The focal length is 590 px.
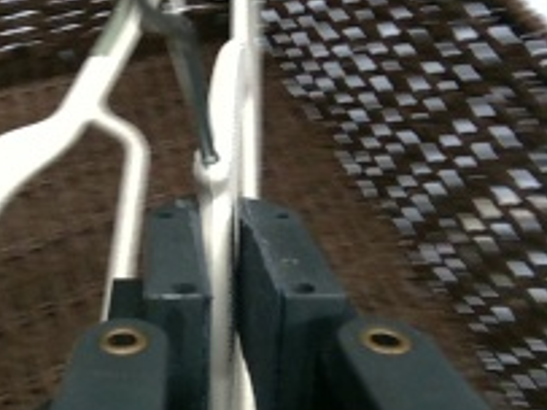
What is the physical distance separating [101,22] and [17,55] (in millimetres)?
44

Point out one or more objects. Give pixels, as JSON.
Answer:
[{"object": "cream hanger", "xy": [224, 128]}]

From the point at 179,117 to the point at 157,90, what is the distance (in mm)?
19

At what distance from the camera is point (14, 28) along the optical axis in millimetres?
254

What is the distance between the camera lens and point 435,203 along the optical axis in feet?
0.86

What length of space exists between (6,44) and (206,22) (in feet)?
0.34

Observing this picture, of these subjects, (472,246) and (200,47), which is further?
(200,47)

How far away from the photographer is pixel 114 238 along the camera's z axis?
0.783 feet

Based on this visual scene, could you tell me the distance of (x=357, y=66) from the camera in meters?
0.27

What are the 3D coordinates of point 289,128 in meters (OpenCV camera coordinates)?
(0.007, -0.039, 0.303)

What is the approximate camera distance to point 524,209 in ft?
0.75

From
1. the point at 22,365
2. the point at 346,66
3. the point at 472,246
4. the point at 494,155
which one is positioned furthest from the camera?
the point at 346,66

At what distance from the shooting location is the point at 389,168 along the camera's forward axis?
10.89 inches

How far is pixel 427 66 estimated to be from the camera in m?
0.24

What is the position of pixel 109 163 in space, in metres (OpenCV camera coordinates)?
(-0.074, -0.019, 0.256)

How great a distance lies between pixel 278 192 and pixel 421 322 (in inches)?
3.30

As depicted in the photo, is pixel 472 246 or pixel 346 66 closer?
pixel 472 246

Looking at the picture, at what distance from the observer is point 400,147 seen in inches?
10.49
